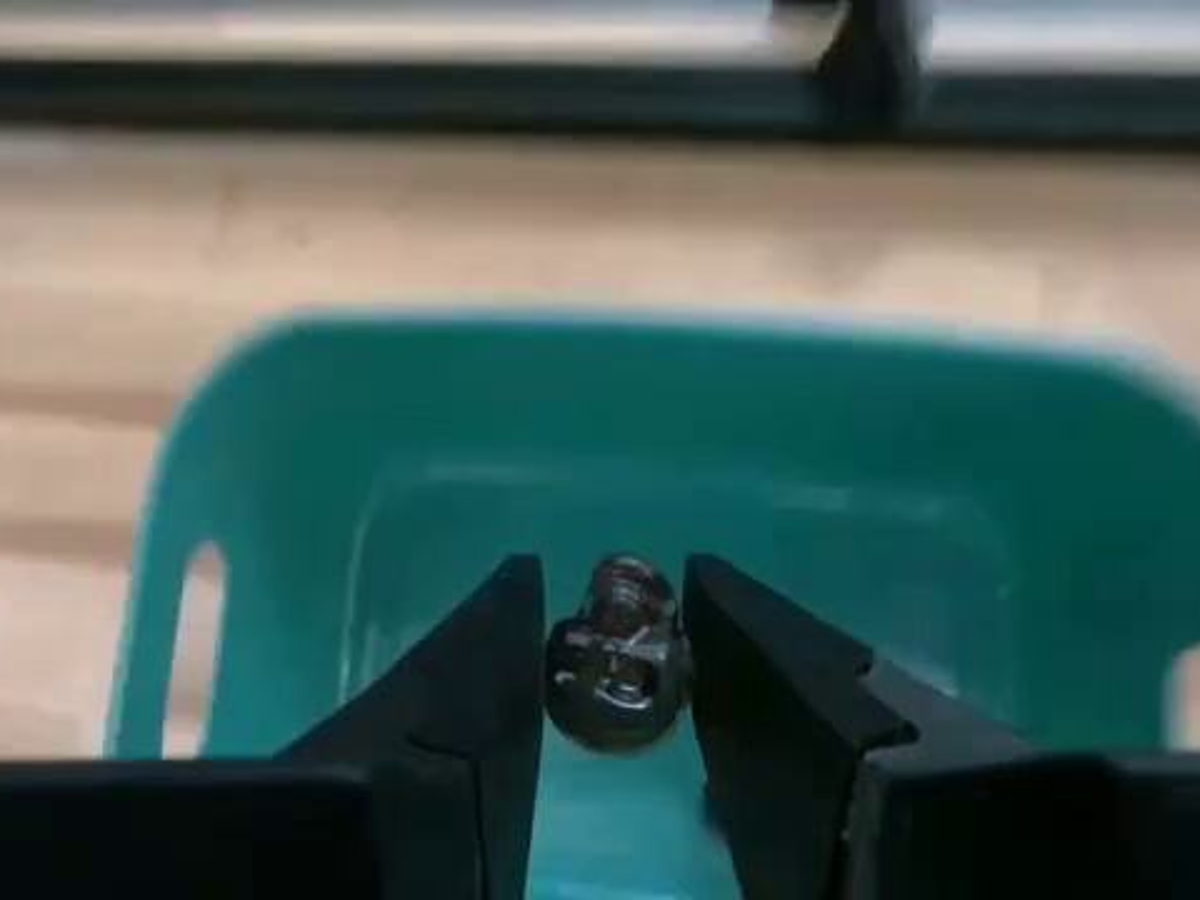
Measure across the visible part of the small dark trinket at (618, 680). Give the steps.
Real size ≈ 2.4 cm
Endpoints: (618, 556), (618, 753)
Size in pixels = 753 - 556 = 197 px
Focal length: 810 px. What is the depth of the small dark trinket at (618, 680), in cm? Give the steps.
Distance from the camera = focal length * real size / size in pixels = 810 * 2.4 / 197 = 9.9 cm
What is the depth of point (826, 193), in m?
0.23
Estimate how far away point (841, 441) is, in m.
0.19
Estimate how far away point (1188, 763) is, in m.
0.04
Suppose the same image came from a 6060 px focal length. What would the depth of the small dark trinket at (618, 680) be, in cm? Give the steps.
Distance from the camera = focal length * real size / size in pixels = 6060 * 2.4 / 197 = 73.8 cm
